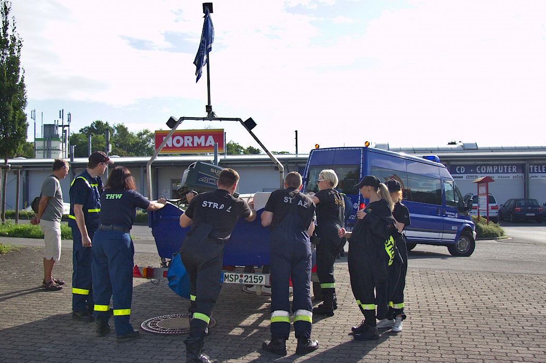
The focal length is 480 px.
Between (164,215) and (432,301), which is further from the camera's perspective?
(432,301)

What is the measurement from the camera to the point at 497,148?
35.2 m

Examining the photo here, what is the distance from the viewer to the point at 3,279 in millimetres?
8067

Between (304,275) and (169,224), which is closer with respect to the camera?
(304,275)

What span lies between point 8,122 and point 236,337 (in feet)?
36.4

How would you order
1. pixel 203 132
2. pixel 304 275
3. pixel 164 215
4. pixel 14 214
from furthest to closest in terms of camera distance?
pixel 203 132, pixel 14 214, pixel 164 215, pixel 304 275

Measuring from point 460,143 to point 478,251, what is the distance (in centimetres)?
2248

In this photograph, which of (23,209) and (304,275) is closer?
(304,275)

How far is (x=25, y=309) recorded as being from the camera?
6.29 meters

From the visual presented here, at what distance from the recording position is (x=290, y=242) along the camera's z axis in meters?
5.00

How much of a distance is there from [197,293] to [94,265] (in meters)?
1.43

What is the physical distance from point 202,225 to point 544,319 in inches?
186

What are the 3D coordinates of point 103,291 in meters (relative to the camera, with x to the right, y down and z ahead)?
(-1.85, 1.21, 5.21)

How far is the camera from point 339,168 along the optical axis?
12345 millimetres

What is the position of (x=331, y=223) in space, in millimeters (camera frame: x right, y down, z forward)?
(757, 538, 6183)

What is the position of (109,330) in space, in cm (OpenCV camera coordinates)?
(-185, 169, 537)

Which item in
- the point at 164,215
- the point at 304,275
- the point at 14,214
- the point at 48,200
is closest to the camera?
the point at 304,275

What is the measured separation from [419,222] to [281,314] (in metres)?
8.81

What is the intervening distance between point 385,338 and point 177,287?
243 cm

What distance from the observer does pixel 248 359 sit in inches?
183

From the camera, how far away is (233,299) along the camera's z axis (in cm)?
716

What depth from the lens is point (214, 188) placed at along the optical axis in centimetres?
674

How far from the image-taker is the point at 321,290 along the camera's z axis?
6572 mm
